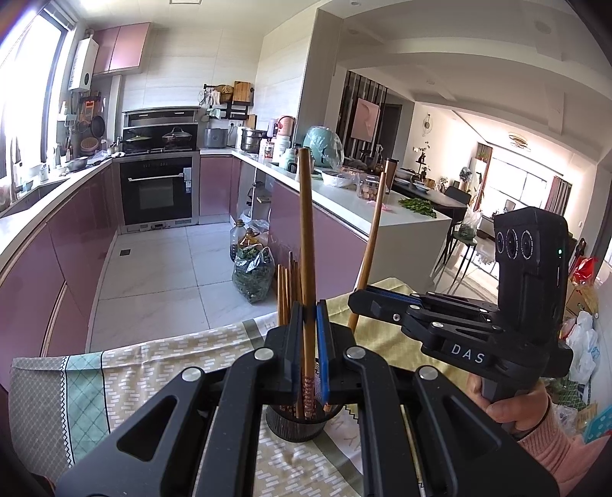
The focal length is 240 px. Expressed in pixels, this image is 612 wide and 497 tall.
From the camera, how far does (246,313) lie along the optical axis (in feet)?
4.599

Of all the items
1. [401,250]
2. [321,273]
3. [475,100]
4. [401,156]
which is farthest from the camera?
[401,156]

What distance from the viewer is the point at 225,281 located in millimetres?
1634

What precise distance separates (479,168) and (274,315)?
25.406 feet

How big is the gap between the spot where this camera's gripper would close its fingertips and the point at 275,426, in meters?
0.216

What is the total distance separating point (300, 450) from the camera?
0.723 ft

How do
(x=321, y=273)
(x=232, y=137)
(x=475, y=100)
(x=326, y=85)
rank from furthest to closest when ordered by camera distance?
(x=475, y=100)
(x=232, y=137)
(x=326, y=85)
(x=321, y=273)

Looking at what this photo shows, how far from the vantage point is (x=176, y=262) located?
1708 mm

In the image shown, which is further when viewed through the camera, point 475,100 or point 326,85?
point 475,100

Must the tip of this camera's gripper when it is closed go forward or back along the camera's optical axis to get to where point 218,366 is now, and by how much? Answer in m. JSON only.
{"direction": "forward", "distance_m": 0.185}

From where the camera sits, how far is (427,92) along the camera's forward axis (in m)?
3.259

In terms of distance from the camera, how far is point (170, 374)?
0.276 meters

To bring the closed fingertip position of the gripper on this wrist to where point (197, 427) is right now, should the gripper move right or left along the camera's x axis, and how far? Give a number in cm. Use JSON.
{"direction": "left", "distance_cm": 3.3}

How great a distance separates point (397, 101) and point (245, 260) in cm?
429.8

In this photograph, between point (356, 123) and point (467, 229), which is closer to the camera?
point (467, 229)

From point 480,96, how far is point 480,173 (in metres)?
3.995

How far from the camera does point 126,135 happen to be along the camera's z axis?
1717 mm

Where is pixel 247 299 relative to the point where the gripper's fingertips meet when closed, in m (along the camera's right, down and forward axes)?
(-0.399, 0.309, 1.381)

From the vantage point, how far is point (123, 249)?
167.6 centimetres

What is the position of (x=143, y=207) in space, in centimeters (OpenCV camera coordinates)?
(-164.5, -40.2, 191.7)

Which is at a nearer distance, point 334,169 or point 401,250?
point 401,250

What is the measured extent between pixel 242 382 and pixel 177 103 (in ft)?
9.634

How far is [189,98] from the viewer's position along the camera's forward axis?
6.687 feet

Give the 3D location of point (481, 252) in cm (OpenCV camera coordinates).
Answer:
(326.7, 7.9, 355.5)

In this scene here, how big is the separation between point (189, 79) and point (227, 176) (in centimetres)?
132.8

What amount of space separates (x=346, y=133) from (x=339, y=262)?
3143 mm

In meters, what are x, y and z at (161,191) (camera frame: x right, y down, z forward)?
(-1.445, -0.555, 1.956)
